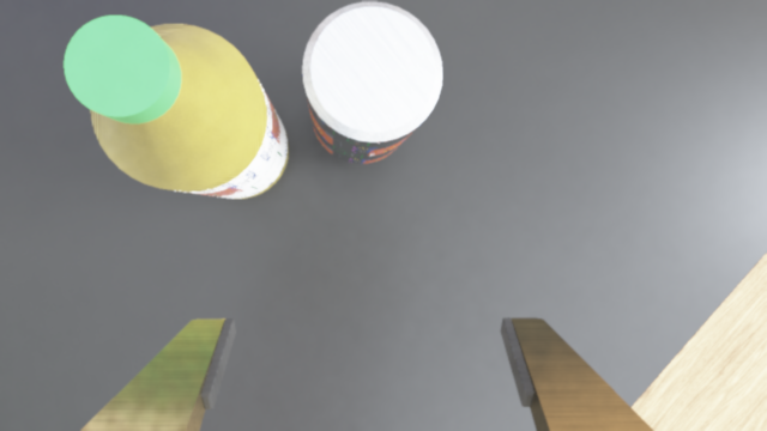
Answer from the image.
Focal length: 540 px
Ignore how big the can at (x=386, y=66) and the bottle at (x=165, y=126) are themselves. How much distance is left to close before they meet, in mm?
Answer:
18 mm.
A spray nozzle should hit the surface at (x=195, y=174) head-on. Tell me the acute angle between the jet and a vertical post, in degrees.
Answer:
63°.
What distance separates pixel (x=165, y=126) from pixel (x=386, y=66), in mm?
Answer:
108 mm.
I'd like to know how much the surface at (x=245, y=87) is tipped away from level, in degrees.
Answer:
63°.
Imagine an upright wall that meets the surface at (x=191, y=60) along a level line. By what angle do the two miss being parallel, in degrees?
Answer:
27°.
